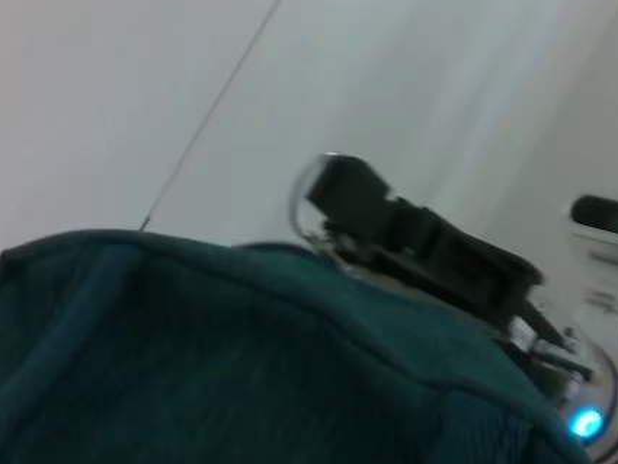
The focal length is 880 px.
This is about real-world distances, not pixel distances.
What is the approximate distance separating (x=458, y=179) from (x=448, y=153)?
11.9 centimetres

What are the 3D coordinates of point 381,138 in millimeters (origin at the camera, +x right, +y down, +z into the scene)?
(84, -107, 1013)

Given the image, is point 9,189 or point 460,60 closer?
point 9,189

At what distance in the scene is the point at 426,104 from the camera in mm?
1076

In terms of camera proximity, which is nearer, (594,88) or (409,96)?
(409,96)

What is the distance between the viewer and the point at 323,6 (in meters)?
0.764

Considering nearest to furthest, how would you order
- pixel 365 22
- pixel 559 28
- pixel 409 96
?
pixel 365 22 < pixel 409 96 < pixel 559 28

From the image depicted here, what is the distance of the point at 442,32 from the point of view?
1010 mm

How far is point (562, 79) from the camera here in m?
1.573

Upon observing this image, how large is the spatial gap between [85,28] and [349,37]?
33.1cm

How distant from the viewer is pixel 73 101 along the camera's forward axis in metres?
0.578

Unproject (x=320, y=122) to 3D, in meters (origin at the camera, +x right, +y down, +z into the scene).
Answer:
(0.011, -0.108, 0.868)

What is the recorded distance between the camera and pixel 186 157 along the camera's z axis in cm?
71.1

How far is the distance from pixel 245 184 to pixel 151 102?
0.183 meters

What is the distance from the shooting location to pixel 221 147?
746mm

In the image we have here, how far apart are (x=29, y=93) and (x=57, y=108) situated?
1.06 inches

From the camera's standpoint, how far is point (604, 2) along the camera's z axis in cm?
154.4

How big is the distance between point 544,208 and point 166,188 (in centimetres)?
111.8

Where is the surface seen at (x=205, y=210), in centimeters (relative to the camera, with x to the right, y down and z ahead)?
(-9.0, -1.9, 77.7)

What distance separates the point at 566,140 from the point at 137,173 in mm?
1198

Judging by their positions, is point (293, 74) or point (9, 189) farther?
point (293, 74)

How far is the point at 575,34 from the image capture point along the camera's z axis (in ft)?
4.892

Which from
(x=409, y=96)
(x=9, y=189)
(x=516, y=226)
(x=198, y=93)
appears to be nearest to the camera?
(x=9, y=189)
